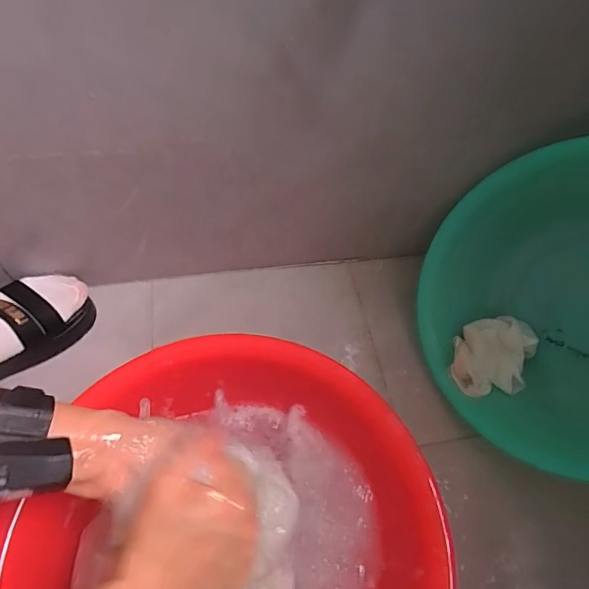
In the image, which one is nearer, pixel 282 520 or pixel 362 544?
pixel 282 520

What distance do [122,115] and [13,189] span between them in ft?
0.473

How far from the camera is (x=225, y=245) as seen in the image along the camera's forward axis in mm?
595

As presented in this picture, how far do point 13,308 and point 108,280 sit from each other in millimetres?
124

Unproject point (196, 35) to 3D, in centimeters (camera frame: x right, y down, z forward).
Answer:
(-8.2, -21.8, 36.2)

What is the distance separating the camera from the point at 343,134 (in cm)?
44.1

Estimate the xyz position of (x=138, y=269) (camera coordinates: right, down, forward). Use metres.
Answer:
(-0.217, -0.035, 0.597)

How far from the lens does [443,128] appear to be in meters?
0.458

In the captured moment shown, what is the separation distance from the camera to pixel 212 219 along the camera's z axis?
0.544 metres

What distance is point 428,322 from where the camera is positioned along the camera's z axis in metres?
0.585

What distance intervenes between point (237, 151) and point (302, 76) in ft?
0.370

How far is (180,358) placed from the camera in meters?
0.447

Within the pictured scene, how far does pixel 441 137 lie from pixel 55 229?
45.1 centimetres

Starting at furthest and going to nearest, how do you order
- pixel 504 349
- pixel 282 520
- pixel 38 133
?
pixel 504 349
pixel 38 133
pixel 282 520

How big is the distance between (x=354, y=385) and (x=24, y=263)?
0.438m

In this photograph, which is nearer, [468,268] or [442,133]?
[442,133]

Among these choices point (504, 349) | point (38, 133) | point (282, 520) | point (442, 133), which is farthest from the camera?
point (504, 349)

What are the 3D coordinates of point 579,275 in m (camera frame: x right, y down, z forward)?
(0.362, -0.024, 0.548)

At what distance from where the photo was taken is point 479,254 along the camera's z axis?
60.1 centimetres

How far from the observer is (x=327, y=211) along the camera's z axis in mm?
549

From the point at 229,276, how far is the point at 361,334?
21.2 centimetres

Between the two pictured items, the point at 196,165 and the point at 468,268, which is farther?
the point at 468,268

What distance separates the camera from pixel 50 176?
0.445 meters
